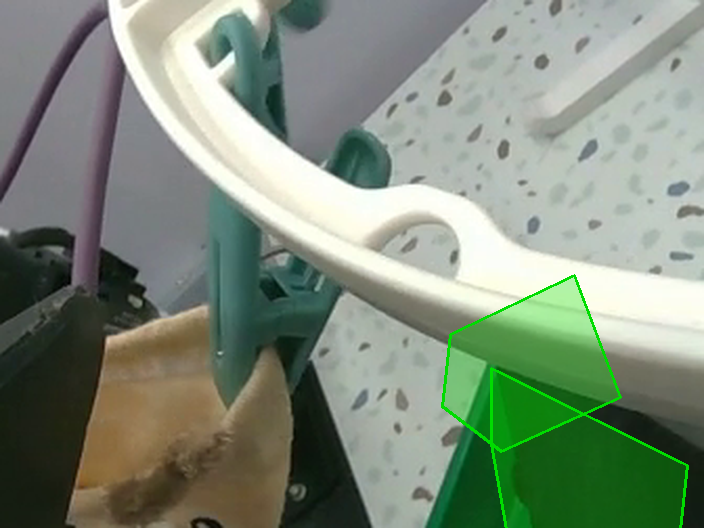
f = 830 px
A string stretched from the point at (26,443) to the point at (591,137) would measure twenty-four inches.
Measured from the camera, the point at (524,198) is twenty-seven inches away.
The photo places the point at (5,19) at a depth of twenty-nine inches.
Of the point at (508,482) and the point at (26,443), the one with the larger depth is the point at (508,482).
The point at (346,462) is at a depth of twenty-seven inches.
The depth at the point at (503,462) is twenty-two inches.
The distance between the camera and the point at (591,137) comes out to twenty-six inches.
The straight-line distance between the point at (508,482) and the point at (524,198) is nine inches.
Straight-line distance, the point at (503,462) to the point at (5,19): twenty-three inches.
